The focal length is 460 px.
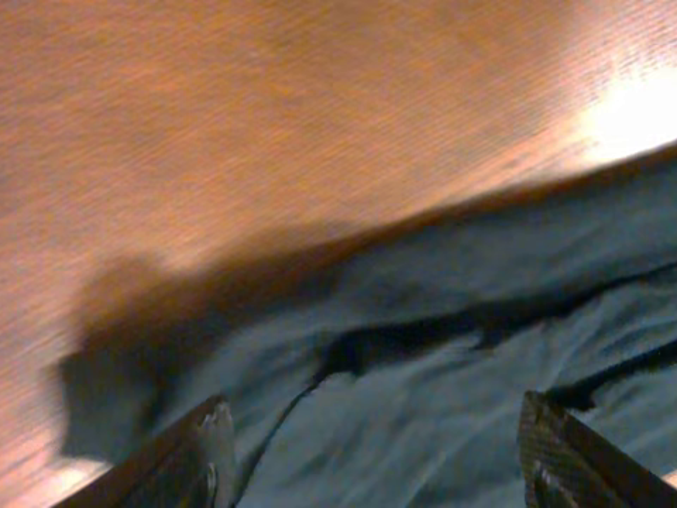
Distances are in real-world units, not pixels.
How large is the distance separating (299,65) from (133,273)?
0.281 ft

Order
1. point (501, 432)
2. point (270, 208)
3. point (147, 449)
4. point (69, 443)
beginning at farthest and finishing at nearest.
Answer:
1. point (501, 432)
2. point (69, 443)
3. point (270, 208)
4. point (147, 449)

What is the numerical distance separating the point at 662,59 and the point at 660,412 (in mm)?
172

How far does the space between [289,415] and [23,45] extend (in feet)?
0.47

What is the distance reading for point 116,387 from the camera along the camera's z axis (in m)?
0.17

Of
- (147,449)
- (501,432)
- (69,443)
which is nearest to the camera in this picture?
(147,449)

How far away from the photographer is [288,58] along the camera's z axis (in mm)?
139

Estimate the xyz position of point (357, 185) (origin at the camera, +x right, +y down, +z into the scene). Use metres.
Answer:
(0.007, -0.023, 0.157)

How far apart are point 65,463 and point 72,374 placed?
0.135ft

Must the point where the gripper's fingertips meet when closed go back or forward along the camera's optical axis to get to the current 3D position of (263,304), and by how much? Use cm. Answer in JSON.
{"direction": "forward", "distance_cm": 7.1}

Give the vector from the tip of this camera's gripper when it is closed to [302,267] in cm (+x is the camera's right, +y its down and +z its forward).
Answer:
(-2.0, -2.9, 6.9)

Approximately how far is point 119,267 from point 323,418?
0.10 meters

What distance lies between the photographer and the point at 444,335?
0.592 ft

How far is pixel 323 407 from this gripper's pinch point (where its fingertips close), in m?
0.09

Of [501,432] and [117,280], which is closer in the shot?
[117,280]

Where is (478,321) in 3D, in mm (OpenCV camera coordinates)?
(57, 27, 182)

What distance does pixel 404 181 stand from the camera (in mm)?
159

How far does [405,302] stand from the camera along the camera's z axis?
0.571ft

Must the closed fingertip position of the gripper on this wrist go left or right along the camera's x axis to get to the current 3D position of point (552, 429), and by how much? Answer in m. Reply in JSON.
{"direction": "right", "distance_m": 0.029}

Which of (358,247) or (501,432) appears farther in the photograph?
(501,432)

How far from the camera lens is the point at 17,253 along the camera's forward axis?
0.15 m

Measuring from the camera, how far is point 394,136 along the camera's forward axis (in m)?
0.15

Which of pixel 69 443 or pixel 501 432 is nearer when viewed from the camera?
pixel 69 443

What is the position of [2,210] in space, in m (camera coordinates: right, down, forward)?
(-0.098, -0.013, 0.143)

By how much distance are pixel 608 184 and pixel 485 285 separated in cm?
6.1

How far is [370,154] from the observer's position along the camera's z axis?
0.15 metres

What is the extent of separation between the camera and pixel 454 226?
0.540 ft
